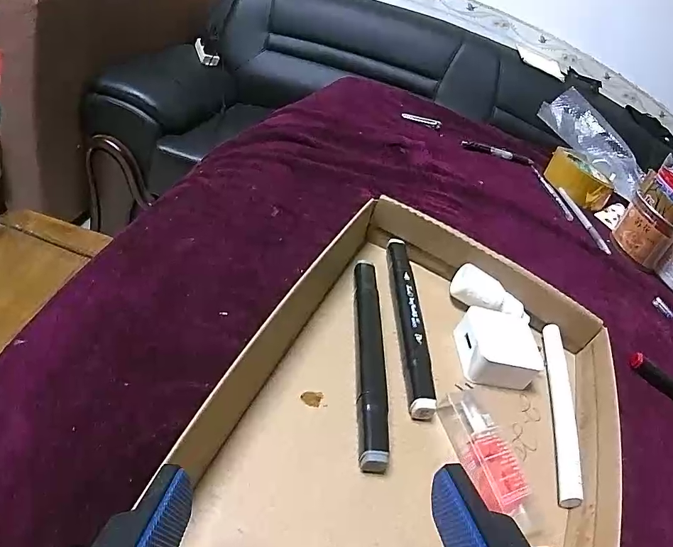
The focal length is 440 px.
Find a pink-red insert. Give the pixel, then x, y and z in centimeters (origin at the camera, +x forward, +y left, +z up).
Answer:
(494, 471), at (19.2, -8.1, -9.5)

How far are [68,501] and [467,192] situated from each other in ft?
1.457

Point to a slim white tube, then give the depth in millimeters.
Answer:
(563, 414), 241 millimeters

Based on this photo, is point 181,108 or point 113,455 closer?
point 113,455

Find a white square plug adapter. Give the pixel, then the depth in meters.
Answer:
(494, 347), 0.246 meters

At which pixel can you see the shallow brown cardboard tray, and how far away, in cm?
[285,315], 21.5 cm

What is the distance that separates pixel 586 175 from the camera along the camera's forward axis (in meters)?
0.549

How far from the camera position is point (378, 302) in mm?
264

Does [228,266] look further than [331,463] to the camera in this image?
Yes

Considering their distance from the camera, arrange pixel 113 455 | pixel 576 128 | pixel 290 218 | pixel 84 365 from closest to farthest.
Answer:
pixel 113 455 < pixel 84 365 < pixel 290 218 < pixel 576 128

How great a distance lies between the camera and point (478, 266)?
308 mm

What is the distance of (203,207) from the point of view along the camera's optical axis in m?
0.306

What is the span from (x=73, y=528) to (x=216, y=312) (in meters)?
0.139

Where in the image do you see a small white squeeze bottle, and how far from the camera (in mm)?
(480, 286), 289 mm

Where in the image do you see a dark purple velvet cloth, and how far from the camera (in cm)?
(93,378), 18.2 cm

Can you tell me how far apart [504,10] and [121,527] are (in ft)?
5.961

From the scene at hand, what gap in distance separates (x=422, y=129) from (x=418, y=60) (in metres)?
0.953

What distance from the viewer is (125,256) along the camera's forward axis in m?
0.251

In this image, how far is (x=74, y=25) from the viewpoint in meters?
0.881

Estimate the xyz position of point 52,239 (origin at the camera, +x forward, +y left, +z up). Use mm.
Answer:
(623, 472, 80)

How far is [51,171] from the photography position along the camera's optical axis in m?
1.082

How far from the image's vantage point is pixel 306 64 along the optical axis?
138.5cm

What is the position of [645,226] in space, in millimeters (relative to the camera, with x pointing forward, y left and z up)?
(464, -401, 82)
